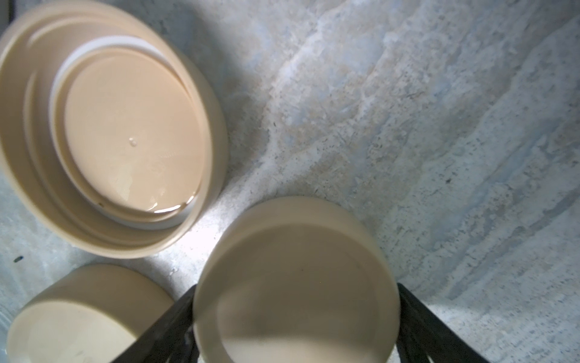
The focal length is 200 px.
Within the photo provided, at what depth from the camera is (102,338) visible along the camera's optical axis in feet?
0.291

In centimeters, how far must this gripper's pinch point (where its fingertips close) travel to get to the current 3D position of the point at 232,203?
5.0

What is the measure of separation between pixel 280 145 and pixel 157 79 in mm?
53

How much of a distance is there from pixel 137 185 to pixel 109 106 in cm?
3.1

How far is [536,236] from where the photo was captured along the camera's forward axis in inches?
3.56

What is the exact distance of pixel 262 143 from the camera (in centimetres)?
9.0

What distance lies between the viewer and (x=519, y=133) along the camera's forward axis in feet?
0.270

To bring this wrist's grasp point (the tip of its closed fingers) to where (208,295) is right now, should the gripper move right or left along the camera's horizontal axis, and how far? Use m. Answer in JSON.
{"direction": "left", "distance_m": 0.031}

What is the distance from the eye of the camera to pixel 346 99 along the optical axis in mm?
84

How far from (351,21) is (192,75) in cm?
6.2

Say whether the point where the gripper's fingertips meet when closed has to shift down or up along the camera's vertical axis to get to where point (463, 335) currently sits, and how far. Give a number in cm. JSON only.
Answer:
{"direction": "down", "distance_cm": 2.3}

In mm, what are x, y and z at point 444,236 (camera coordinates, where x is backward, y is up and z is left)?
(-93, -24, -68)

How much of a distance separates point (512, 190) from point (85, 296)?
190 millimetres

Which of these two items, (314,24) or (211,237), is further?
(211,237)

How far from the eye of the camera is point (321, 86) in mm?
84

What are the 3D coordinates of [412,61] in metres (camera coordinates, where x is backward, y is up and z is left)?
(-0.080, 0.043, -0.046)

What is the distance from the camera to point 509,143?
0.083 m

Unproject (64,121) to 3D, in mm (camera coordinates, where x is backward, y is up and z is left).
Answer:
(-81, 22, 93)

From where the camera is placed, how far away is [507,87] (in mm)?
79

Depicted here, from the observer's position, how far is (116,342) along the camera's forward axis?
0.088 metres

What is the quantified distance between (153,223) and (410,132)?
0.383 feet

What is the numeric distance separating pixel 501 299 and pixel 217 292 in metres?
0.130

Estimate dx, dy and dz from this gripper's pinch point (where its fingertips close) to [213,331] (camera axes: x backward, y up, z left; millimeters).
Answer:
(23, 0, 30)
